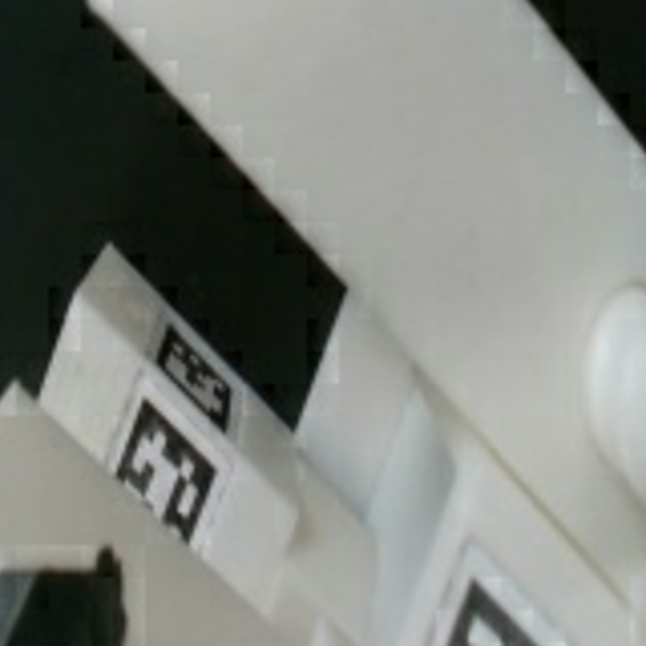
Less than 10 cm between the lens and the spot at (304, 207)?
yes
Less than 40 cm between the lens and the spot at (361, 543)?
yes
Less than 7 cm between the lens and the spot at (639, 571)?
no
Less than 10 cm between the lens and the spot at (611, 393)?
yes
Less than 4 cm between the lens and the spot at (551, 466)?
no
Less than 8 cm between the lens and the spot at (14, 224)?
no
